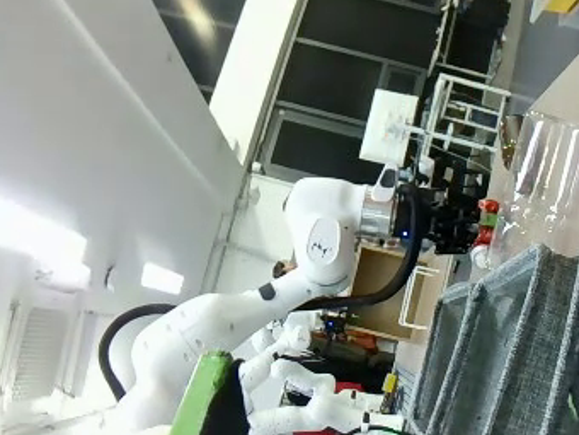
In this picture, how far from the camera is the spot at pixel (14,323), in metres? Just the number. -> 2.72
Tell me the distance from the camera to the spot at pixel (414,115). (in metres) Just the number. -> 5.03
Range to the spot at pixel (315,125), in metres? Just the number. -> 5.29
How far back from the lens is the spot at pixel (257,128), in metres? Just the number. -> 5.34
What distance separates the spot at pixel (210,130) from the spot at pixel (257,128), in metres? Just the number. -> 0.58
